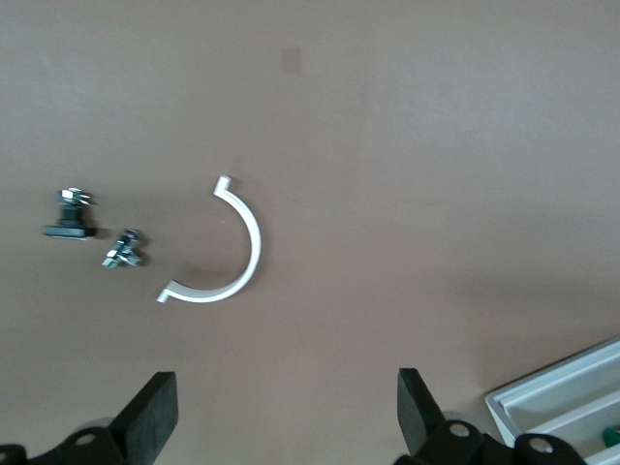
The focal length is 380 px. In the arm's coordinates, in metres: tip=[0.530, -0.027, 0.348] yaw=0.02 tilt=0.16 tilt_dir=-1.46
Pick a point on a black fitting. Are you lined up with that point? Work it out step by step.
Black fitting: at (69, 216)
Where the gripper would land: (300, 218)
Error right in the picture ≈ -0.295 m
Error up in the picture ≈ 0.015 m
Picture right, in the arm's axes = (cos(yaw), sin(yaw)) = (cos(0.02), sin(0.02)) = (1.000, 0.020)
Picture up, in the arm's axes = (-sin(yaw), cos(yaw)) = (-0.020, 1.000)
Move = error right · picture right + error up · picture up = -0.295 · (1.000, 0.020) + 0.015 · (-0.020, 1.000) = (-0.295, 0.009) m
Target = tip + move = (0.530, -0.027) + (-0.295, 0.009) = (0.235, -0.018) m
Distance to move = √((-0.295)² + 0.009²) = 0.295 m
Lined up (within 0.02 m)? 0.295 ≥ 0.02, so no
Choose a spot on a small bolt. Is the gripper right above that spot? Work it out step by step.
Small bolt: at (122, 248)
Where the gripper would land: (300, 218)
Error right in the picture ≈ -0.237 m
Error up in the picture ≈ -0.031 m
Picture right, in the arm's axes = (cos(yaw), sin(yaw)) = (cos(0.02), sin(0.02)) = (1.000, 0.020)
Picture up, in the arm's axes = (-sin(yaw), cos(yaw)) = (-0.020, 1.000)
Move = error right · picture right + error up · picture up = -0.237 · (1.000, 0.020) + (-0.031) · (-0.020, 1.000) = (-0.236, -0.036) m
Target = tip + move = (0.530, -0.027) + (-0.236, -0.036) = (0.294, -0.063) m
Distance to move = √((-0.236)² + (-0.036)²) = 0.239 m
Lined up (within 0.02 m)? 0.239 ≥ 0.02, so no
